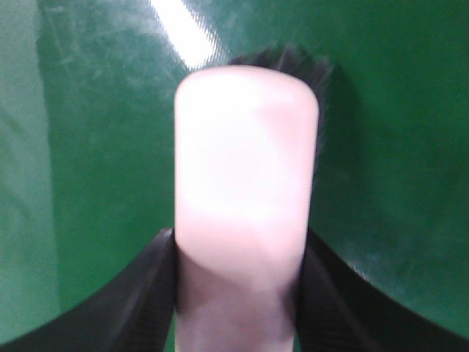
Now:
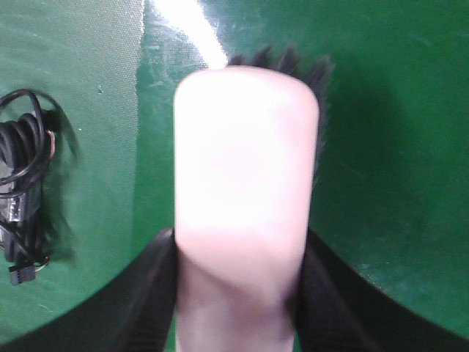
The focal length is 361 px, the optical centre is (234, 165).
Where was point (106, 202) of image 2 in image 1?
[19, 218]
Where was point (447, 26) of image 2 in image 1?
out of view
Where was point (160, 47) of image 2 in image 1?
[64, 8]
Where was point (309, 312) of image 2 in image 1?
on the gripper
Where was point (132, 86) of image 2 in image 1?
[33, 65]
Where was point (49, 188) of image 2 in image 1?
out of view
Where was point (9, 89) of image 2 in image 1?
out of view
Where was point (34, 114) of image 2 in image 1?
out of view
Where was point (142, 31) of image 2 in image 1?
out of view
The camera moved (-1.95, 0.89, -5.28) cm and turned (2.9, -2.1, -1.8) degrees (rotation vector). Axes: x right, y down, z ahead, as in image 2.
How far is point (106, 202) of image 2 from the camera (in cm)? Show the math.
In image 1: (19, 218)
Lens distortion: small
With the camera's turn undone = (19, 218) rotated by (-2.9, 2.1, 1.8) degrees = (33, 229)
Parallax in x = 33 - 106 = -73 px
Pixels from centre = 33 - 234 = -201 px
Depth = (focal length * move right - pixels from centre * move ahead) / parallax = (361 * (-1.95) - (-201) * (-5.28)) / (-73) = (-703.95 - 1061.28) / (-73) = -1765.23 / (-73) = 24.2 cm
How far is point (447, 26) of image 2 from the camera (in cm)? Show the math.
In image 1: out of view, so can't triangulate
Depth ≈ 17.7 cm
